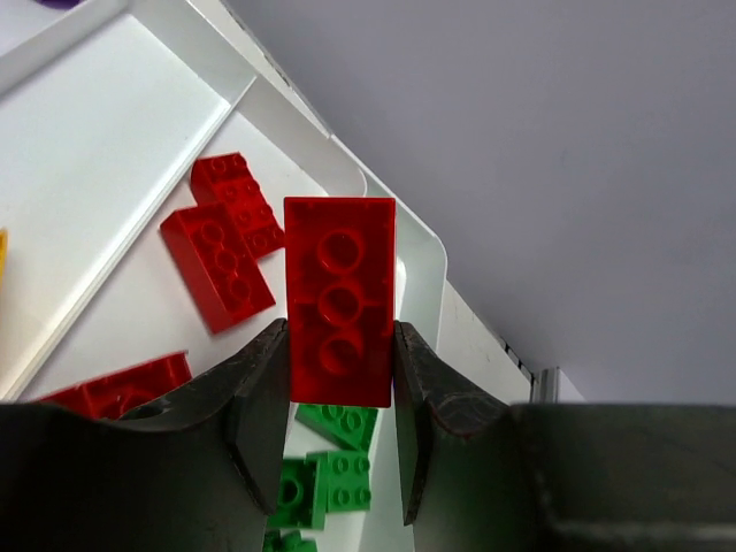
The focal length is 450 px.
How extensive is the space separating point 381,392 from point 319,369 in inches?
0.80

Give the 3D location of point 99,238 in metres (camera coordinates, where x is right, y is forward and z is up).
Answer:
(-0.123, 0.213, 0.020)

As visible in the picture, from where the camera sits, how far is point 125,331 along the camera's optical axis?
208mm

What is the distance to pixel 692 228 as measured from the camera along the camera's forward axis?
39.2 cm

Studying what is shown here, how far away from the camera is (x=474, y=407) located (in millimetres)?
78

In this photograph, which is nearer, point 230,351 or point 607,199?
point 230,351

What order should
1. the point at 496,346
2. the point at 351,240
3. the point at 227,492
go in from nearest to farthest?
the point at 227,492, the point at 351,240, the point at 496,346

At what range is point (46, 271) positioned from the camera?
0.631 feet

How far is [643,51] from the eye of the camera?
1.057ft

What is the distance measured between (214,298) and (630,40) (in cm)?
33.6

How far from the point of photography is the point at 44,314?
0.19 m

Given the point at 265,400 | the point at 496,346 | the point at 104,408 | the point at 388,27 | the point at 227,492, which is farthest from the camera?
the point at 496,346

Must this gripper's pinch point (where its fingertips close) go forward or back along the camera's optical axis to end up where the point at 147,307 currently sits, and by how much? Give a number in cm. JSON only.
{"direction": "forward", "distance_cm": 6.9}

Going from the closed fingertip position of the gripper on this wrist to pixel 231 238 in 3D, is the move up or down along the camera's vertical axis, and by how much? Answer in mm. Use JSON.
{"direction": "up", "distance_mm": 39}

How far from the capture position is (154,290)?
22.4 cm

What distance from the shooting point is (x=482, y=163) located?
1.352 feet

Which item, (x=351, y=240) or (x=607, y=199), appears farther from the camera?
(x=607, y=199)

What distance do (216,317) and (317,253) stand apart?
0.12m

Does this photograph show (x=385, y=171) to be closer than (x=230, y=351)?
No

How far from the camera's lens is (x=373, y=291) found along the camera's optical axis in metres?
0.13

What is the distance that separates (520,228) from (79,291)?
376 mm

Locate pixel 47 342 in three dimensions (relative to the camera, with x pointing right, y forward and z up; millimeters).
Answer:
(-127, 182, -25)

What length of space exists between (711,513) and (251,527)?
0.08 meters

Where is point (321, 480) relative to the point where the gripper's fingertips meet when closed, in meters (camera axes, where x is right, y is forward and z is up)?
(-0.013, 0.072, -0.082)

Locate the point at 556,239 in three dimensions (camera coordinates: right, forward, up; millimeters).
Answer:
(192, 438, 40)

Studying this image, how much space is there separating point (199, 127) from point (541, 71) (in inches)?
10.26

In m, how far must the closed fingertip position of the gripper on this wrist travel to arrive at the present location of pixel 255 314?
0.10
